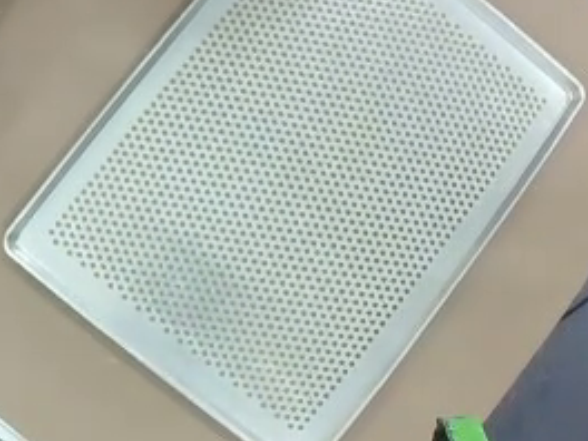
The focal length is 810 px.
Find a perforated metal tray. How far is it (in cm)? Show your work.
Position in the image: (297, 161)
Opposite edges: (151, 52), (450, 291)
Size in pixels = √((450 − 151)² + (291 − 52)²) = 383 px
Real size ≈ 30.8 cm
Distance = focal length × real size ÷ size in pixels = 810 × 30.8 ÷ 383 = 65.1 cm
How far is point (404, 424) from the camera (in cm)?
62.8
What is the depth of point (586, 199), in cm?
63.9
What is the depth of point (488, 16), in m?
0.636
